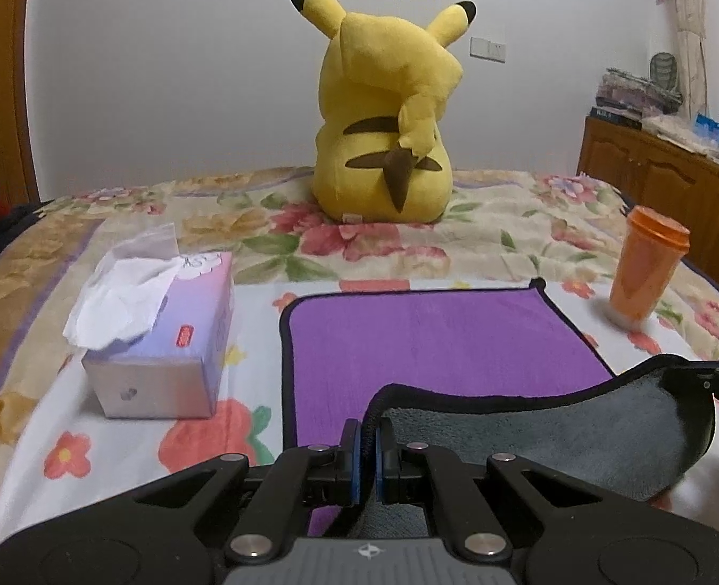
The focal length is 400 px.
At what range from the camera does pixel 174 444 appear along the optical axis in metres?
0.23

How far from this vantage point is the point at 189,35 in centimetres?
117.4

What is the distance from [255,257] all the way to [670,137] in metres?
1.61

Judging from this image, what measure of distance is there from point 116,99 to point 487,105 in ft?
5.07

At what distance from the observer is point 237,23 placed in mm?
1195

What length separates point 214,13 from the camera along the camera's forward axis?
1152 millimetres

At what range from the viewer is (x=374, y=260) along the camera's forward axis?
521 millimetres

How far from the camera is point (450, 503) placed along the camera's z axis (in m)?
0.07

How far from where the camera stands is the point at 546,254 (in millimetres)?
583

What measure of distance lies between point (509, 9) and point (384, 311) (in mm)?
1677

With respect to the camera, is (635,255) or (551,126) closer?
(635,255)

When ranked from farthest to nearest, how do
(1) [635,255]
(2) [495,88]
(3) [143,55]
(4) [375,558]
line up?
1. (2) [495,88]
2. (3) [143,55]
3. (1) [635,255]
4. (4) [375,558]

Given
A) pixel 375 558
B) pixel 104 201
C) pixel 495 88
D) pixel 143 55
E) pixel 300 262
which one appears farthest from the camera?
pixel 495 88

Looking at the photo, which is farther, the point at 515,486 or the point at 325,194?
the point at 325,194

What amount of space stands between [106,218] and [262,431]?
1.861ft

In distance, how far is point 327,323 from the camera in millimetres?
352

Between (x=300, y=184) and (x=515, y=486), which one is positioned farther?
(x=300, y=184)

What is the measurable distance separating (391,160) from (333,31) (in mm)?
290

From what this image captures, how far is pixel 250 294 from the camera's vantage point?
395 millimetres

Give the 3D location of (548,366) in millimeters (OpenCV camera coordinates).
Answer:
(166, 62, 316)

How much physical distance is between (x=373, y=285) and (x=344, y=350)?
117mm

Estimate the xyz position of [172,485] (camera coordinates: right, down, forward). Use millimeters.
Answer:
(-43, 42, 74)

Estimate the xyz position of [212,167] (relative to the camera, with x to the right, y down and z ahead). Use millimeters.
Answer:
(-593, -515, 1473)
